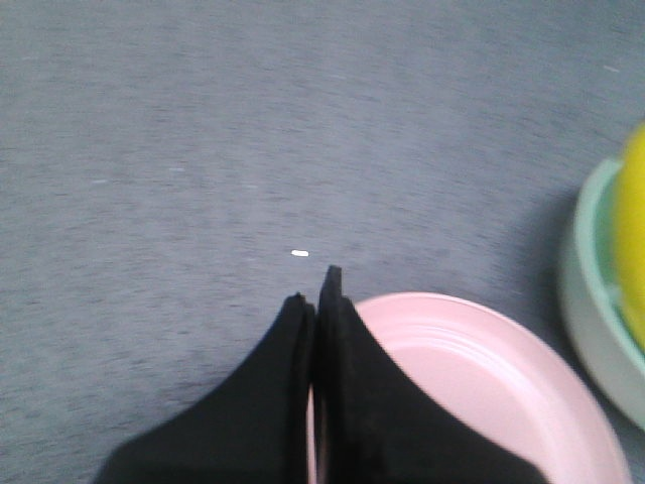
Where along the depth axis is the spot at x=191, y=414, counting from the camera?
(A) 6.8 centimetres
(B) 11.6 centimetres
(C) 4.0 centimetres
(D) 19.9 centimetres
A
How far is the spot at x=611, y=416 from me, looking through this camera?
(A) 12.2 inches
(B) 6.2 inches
A
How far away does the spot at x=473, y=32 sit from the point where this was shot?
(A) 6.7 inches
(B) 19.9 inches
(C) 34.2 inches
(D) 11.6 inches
B
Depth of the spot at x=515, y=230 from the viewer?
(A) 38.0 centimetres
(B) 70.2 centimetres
A
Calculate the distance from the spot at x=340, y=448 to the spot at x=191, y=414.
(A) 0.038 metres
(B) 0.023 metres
B
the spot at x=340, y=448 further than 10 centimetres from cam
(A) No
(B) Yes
A
